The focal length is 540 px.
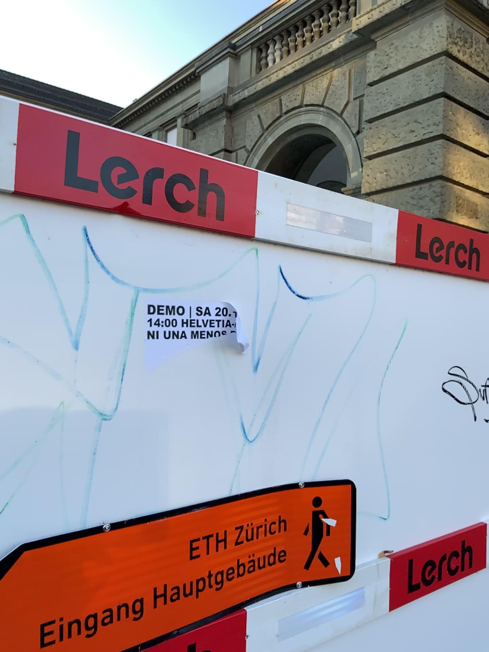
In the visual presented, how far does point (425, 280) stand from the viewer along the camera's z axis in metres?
1.63

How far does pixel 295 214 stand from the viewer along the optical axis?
50.4 inches

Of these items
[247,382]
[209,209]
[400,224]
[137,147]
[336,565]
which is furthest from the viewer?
[400,224]

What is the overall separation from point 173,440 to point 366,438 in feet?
2.00

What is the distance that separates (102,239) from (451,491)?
4.41 ft

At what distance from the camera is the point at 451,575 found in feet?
5.57

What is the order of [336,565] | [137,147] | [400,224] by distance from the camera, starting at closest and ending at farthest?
[137,147]
[336,565]
[400,224]

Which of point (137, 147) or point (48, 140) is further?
point (137, 147)

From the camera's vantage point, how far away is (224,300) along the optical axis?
1178mm

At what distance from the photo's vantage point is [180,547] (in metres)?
1.09

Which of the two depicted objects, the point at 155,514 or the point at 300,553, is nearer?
the point at 155,514

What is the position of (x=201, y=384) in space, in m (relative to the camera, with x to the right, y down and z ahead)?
(-0.09, 0.14, 1.14)

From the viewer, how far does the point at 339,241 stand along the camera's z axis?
4.48ft

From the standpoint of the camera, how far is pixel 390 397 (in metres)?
1.54

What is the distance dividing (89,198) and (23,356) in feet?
0.99

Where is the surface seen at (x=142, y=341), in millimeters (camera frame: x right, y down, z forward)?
(-196, 44, 1057)

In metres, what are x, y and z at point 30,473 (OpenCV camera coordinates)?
(-0.36, 0.26, 0.92)

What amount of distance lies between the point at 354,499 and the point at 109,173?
0.99 meters

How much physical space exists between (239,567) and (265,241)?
73cm

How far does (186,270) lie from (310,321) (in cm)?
37

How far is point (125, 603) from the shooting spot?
1003mm

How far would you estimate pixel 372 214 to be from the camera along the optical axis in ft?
4.69

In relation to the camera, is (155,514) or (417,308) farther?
(417,308)
